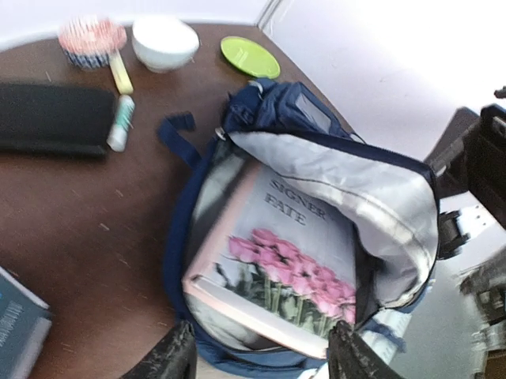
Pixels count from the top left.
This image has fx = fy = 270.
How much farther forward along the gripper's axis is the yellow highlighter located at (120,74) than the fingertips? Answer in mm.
Around 342mm forward.

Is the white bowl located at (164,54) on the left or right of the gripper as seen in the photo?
The white bowl located at (164,54)? left.

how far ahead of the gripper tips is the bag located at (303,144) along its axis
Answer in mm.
129mm or so.

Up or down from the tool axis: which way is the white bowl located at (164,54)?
For pointing at the white bowl located at (164,54), the required vertical shift in the gripper's own frame is up.

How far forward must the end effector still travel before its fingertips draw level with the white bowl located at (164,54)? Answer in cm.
36.1cm ahead.

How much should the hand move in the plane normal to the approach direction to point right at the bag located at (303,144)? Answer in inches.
Aligning the claw with the bag located at (303,144) in the end effector's frame takes 1.2in to the right and 1.7in up.

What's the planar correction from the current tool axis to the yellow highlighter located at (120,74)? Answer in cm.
Move the gripper 22.9cm to the left and 12.1cm up.

